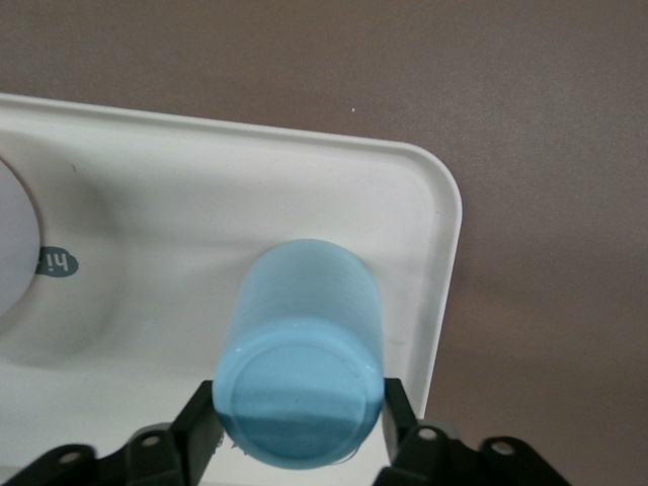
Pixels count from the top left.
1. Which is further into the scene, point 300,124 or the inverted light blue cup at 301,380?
Point 300,124 lies farther out.
